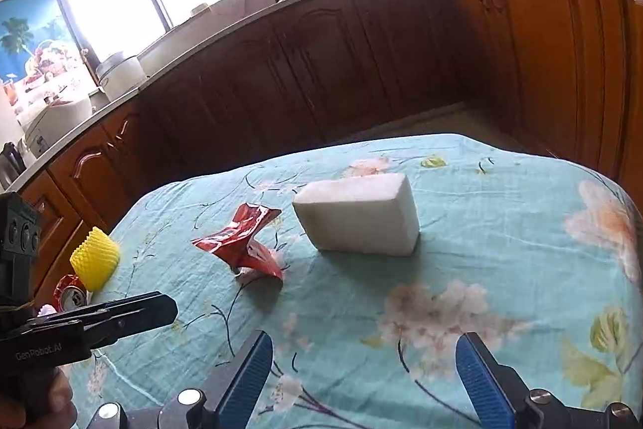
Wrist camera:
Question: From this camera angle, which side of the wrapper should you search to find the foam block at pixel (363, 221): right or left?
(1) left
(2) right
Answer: (2) right

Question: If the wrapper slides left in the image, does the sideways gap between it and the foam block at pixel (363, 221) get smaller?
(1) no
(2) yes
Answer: (1) no

